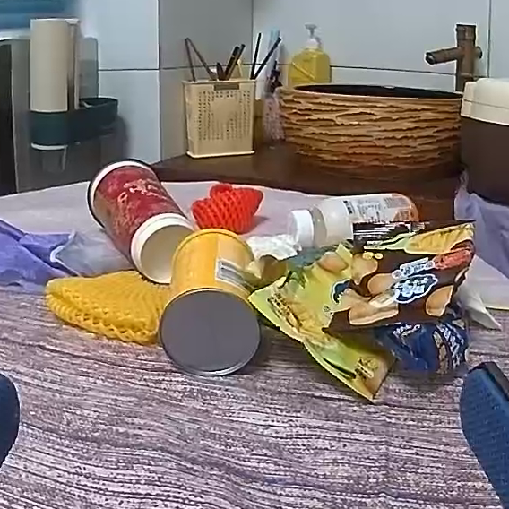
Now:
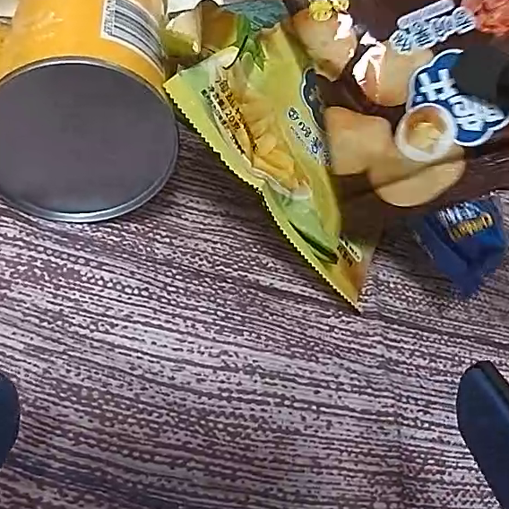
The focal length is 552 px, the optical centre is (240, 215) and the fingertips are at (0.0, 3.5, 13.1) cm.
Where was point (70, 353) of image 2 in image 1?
[211, 422]
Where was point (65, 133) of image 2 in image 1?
[206, 330]
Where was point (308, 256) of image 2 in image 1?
[338, 377]
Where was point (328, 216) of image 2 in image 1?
[347, 354]
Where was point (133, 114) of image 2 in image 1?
[239, 318]
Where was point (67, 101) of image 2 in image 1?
[203, 311]
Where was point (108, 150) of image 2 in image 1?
[227, 335]
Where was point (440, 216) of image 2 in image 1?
[394, 333]
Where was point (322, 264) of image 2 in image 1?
[347, 380]
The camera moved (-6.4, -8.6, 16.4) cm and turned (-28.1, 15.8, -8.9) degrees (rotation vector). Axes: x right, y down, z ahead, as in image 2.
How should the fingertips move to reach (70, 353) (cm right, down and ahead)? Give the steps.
Match in image 1: (211, 422)
Lens distortion: noticeable, but triangulation still works here
With the camera's turn undone = (211, 422) rotated by (28.1, -15.8, 8.9) degrees = (44, 126)
Shift in y = 126 - 353 = -227 px
Pixels from centre = 126 - 215 = -89 px
Depth = (focal length * move down - pixels from centre * move ahead) / shift = (552 * (-8.6) - (-89) * 16.4) / (-227) = (-4747.2 - (-1459.6)) / (-227) = -3287.6 / (-227) = 14.5 cm
Right of the camera ~ -4.7 cm
Down from the camera ~ 3.8 cm
Offset = (right, down, depth) - fingertips = (-4.7, 3.8, 14.5) - (0.0, 3.5, 13.1) = (-4.7, 0.3, 1.4) cm
If I closed now, would that point be between the fingertips? maybe
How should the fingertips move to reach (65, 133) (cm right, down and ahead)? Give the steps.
Match in image 1: (206, 330)
Lens distortion: small
With the camera's turn undone = (206, 330) rotated by (28.1, -15.8, 8.9) degrees = (44, 31)
Shift in y = 31 - 133 = -102 px
Pixels from centre = 31 - 215 = -184 px
Depth = (focal length * move down - pixels from centre * move ahead) / shift = (552 * (-8.6) - (-184) * 16.4) / (-102) = (-4747.2 - (-3017.6)) / (-102) = -1729.6 / (-102) = 17.0 cm
Right of the camera ~ -5.6 cm
Down from the camera ~ -2.6 cm
Offset = (right, down, depth) - fingertips = (-5.6, -2.6, 17.0) - (0.0, 3.5, 13.1) = (-5.6, -6.1, 3.9) cm
If I closed now, would that point be between the fingertips? no
